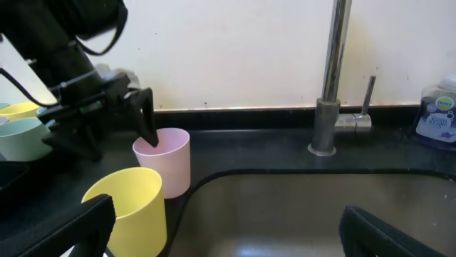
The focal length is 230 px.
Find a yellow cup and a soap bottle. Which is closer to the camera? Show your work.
Yellow cup: pixel (132, 185), depth ≈ 26.9 cm
Soap bottle: pixel (434, 125), depth ≈ 41.6 cm
Depths: 26.9 < 41.6
Closer to the camera: yellow cup
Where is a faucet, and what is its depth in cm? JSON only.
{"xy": [331, 121], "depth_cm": 39.0}
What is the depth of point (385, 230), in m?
0.075
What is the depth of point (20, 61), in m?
0.498
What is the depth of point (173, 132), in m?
0.354
